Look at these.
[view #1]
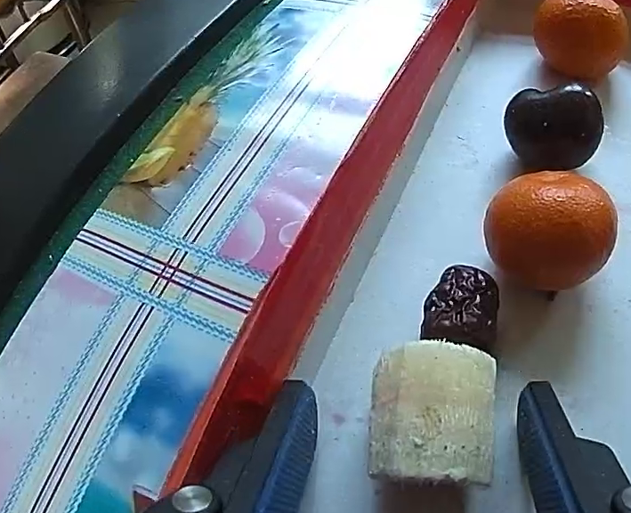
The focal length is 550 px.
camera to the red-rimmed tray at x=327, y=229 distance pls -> 13.0 centimetres
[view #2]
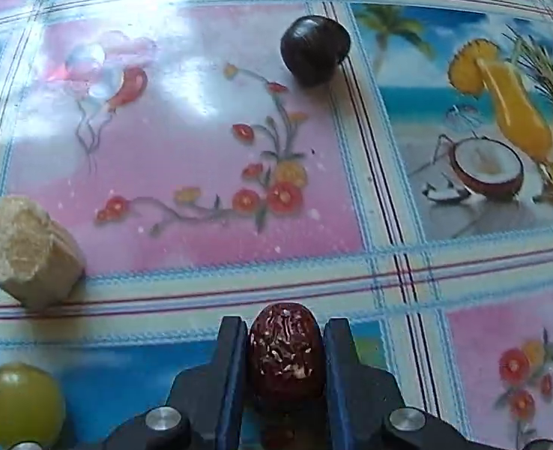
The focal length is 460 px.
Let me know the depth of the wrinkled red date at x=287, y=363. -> 10.8 centimetres
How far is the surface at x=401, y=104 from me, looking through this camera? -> 17.5 centimetres
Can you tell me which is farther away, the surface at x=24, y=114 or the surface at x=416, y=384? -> the surface at x=24, y=114
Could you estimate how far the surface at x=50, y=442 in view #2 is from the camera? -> 10.2 centimetres
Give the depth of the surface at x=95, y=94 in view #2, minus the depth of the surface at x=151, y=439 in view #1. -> 3.4 centimetres
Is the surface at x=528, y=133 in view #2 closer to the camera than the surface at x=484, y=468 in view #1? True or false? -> false
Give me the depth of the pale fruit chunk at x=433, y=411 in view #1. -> 10.0 centimetres
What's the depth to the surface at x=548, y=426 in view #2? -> 12.0 centimetres
